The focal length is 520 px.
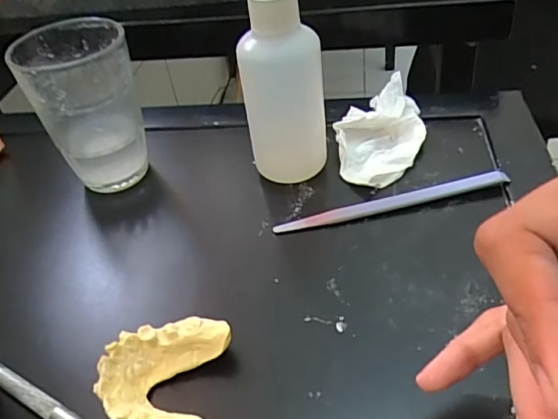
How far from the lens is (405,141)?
34.4 cm

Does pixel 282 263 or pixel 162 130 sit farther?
pixel 162 130

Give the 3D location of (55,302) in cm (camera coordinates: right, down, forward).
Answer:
(-17.4, 7.3, 40.9)

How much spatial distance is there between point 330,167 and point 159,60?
19.7 centimetres

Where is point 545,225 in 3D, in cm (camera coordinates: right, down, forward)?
(6.8, 0.4, 13.4)

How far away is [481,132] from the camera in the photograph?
0.353 meters

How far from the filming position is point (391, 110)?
14.26 inches

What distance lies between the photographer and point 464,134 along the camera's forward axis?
35.6 cm

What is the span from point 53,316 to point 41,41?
20.6 centimetres

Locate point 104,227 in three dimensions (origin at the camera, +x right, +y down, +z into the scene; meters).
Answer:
(-0.116, 0.012, 0.347)

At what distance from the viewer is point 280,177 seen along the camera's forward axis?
331 mm

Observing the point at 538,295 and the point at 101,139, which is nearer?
the point at 538,295

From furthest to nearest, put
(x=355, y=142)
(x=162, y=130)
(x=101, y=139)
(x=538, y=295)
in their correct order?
(x=162, y=130), (x=355, y=142), (x=101, y=139), (x=538, y=295)

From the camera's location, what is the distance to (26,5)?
18.35 inches

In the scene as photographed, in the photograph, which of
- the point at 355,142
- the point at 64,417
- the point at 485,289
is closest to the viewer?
the point at 64,417

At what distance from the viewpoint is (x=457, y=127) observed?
1.189 ft

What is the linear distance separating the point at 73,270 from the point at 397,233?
27.4 centimetres

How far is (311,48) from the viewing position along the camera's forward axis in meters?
0.289

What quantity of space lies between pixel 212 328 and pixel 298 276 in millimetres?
60

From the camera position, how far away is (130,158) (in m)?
0.345

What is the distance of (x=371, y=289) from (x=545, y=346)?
5.58 inches

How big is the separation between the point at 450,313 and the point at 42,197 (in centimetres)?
32.9

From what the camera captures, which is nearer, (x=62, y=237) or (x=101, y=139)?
(x=101, y=139)
